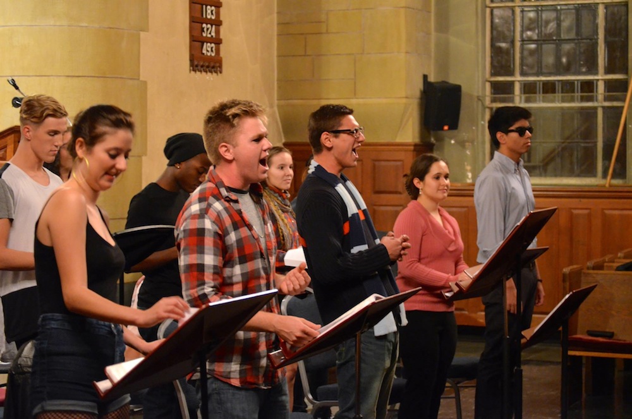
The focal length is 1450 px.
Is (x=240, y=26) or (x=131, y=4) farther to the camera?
(x=240, y=26)

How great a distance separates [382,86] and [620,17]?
89.6 inches

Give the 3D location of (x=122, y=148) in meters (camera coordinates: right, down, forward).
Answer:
(-0.49, -0.16, 3.70)

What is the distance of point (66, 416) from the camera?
11.6 feet

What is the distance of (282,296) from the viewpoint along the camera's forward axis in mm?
7752

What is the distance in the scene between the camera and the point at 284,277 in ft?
14.3

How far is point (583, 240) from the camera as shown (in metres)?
12.1

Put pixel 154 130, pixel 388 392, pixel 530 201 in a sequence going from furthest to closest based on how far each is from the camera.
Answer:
pixel 154 130 → pixel 530 201 → pixel 388 392

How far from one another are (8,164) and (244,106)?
1.44 meters

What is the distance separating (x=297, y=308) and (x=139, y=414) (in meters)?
2.26

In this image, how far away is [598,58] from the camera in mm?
13480

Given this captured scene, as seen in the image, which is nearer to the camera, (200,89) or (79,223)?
(79,223)

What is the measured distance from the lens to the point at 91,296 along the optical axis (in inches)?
136

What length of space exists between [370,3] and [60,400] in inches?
400

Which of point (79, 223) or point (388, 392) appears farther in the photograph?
point (388, 392)

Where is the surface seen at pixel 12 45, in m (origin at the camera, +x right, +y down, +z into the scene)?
(-2.17, -1.18, 10.37)

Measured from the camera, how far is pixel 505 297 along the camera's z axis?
6.25 m

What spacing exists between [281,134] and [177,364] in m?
10.7

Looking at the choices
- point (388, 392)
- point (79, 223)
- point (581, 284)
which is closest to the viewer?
point (79, 223)

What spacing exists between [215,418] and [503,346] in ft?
8.69

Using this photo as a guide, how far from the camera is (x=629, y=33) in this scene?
13.2m

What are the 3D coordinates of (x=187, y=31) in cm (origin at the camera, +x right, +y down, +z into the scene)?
(-102, -141, 1152)

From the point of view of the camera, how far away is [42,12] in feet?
33.6
